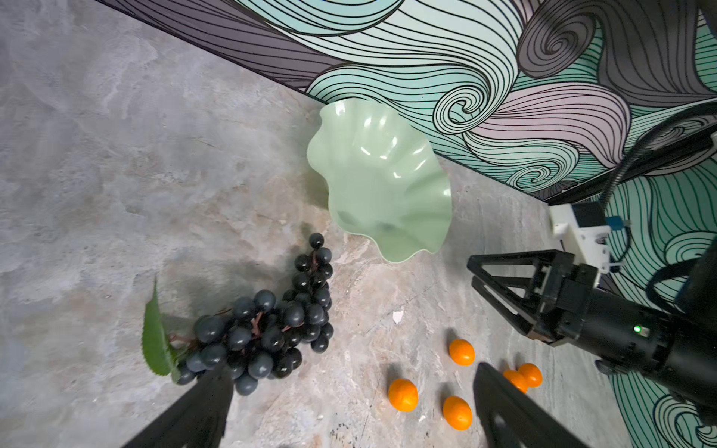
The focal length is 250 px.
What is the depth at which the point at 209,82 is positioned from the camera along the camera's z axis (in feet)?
1.064

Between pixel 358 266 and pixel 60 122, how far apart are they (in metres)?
0.329

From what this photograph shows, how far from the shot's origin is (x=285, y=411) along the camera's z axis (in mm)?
241

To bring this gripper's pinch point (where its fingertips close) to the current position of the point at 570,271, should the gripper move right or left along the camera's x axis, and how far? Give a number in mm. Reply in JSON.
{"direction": "right", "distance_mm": 200}

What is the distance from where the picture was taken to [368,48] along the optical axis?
0.379 metres

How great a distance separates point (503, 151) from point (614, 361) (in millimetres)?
466

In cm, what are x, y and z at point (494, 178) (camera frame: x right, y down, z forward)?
(37.3, -12.7, 66.3)

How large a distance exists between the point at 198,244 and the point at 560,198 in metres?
0.894

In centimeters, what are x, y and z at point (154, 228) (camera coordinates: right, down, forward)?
(-19.1, -0.2, 24.1)

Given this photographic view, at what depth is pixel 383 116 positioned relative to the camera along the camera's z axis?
1.263 ft

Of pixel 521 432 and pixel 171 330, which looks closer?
pixel 521 432

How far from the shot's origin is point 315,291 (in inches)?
10.19

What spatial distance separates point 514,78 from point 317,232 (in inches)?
16.37

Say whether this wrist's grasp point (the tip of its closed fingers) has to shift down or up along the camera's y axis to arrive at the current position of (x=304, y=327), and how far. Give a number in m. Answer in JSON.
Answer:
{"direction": "down", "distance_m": 0.035}

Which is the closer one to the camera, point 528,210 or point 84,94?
point 84,94

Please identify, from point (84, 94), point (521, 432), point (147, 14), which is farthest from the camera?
point (147, 14)

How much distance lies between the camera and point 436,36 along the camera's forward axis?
0.370 m

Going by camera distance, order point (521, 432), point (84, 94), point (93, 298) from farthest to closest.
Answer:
point (84, 94) → point (93, 298) → point (521, 432)

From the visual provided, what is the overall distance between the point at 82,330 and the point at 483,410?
0.912 ft

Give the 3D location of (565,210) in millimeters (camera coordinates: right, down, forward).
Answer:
(237, -20, 280)

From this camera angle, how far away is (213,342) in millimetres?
194

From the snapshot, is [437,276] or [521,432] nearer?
[521,432]

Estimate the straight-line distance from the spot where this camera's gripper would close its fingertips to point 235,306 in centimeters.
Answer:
15.0

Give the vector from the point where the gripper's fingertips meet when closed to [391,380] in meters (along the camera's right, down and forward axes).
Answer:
(0.047, 0.118, 0.209)

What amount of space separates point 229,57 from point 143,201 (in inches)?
9.93

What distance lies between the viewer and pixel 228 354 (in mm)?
198

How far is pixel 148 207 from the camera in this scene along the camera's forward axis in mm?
245
